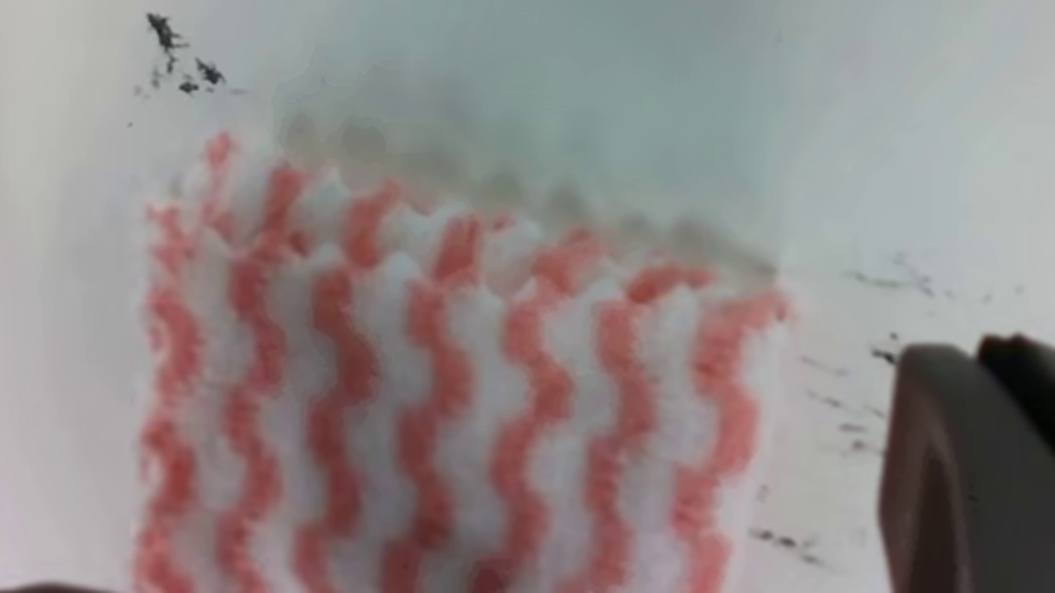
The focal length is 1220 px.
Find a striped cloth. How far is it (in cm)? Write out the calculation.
Location: (425, 411)
Endpoints: (154, 363), (756, 475)
Apparent span = √((756 − 154)² + (475 − 363)²) = 612 px
True span ≈ 9.9 cm
Distance from the camera = focal length × true span ÷ apparent span = 1220 × 9.9 ÷ 612 = 19.7 cm
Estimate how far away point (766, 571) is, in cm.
19.0
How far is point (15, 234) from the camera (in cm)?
21.3
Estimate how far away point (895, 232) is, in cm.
17.9
